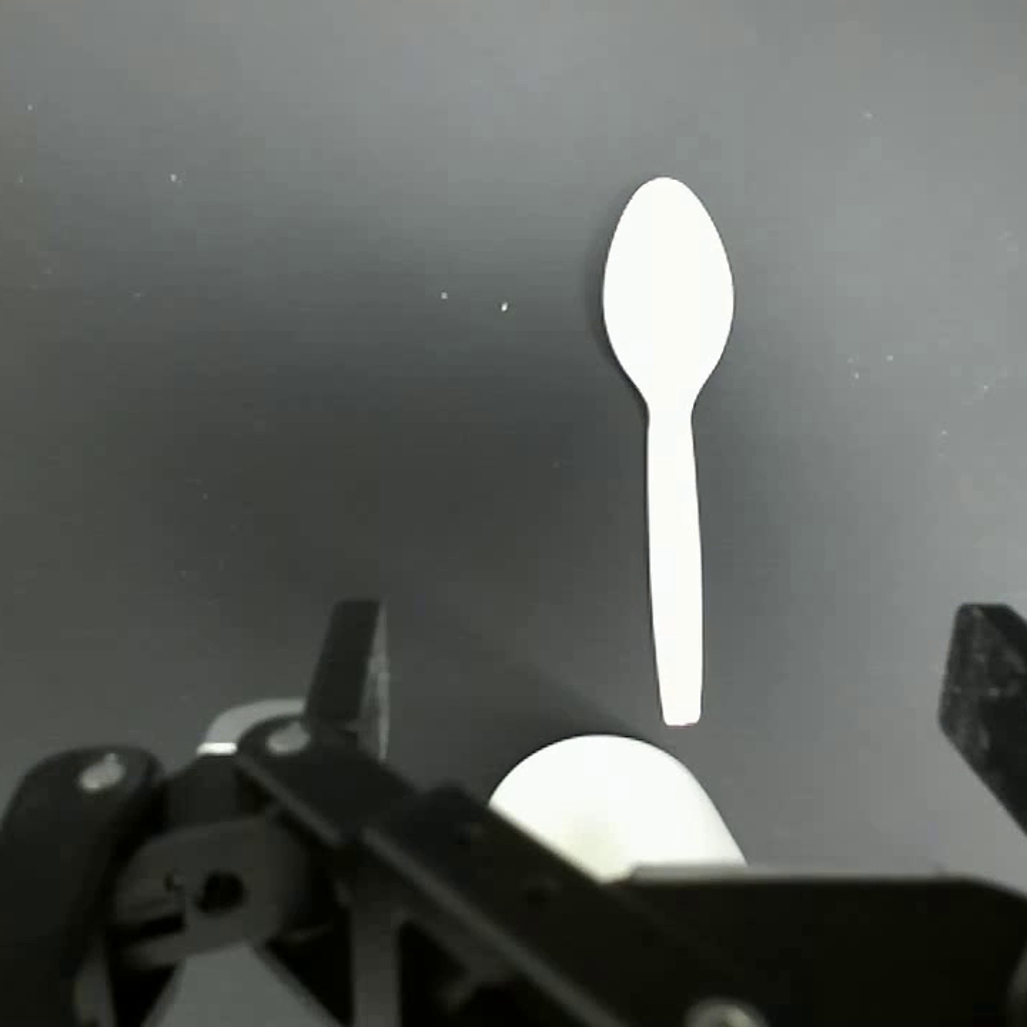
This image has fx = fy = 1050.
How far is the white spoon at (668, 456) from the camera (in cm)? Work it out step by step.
Real size ~ 14.6 cm
Edges: (668, 179), (668, 723)
Apparent size = 723 - 179 = 544 px
Depth = focal length * real size / apparent size = 1050 * 14.6 / 544 = 28.2 cm
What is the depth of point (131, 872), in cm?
9.7
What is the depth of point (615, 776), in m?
0.28
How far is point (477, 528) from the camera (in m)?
0.28
